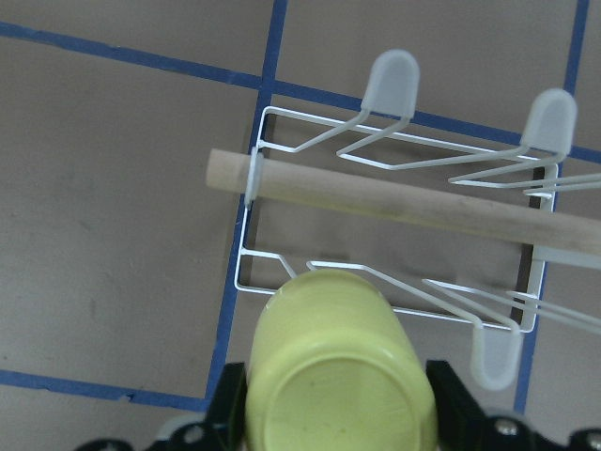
[request] Please report the distance between the lens and the cup @ (x=338, y=377).
[1] 3.4 inches
[2] 5.3 inches
[reply] [2]
[request] depth from camera for point (x=335, y=69)
[1] 6.5 inches
[2] 12.8 inches
[3] 3.3 inches
[reply] [2]
[request] How far off is point (x=399, y=418) from whoever took this picture?
[1] 23.2 inches
[2] 11.1 inches
[3] 48.3 inches
[4] 5.4 inches
[reply] [4]
[request] please estimate depth for point (x=223, y=235)
[1] 88.9 inches
[2] 24.1 inches
[3] 46.3 inches
[4] 12.5 inches
[reply] [4]
